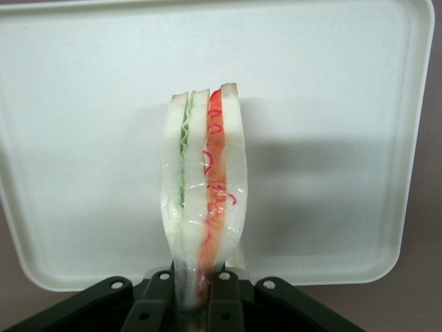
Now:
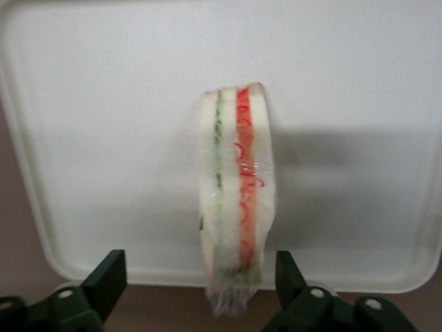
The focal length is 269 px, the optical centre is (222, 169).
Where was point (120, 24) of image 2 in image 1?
[92, 36]
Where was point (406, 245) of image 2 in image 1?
[371, 236]
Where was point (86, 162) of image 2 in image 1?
[62, 170]
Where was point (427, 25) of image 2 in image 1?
[370, 36]
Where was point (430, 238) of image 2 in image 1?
[391, 229]
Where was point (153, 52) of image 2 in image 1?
[125, 62]
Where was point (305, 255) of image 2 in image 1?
[279, 252]
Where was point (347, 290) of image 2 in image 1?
[321, 284]
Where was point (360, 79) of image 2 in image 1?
[317, 83]
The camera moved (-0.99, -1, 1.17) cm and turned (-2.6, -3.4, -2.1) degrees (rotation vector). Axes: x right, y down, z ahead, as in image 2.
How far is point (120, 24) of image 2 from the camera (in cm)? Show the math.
Same point in image 1: (92, 36)
Lens distortion: small
Corrected for the turn = (92, 36) rotated by (2.6, 3.4, 2.1) degrees = (113, 20)
Parallax in x = 113 − 120 = -7 px, too small to triangulate
Depth ≈ 20.9 cm
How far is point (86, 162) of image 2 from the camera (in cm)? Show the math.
Same point in image 1: (62, 170)
Lens distortion: small
Corrected for the turn = (62, 170) rotated by (2.6, 3.4, 2.1) degrees = (83, 153)
Parallax in y = 153 − 162 = -9 px, too small to triangulate
Depth ≈ 25.0 cm
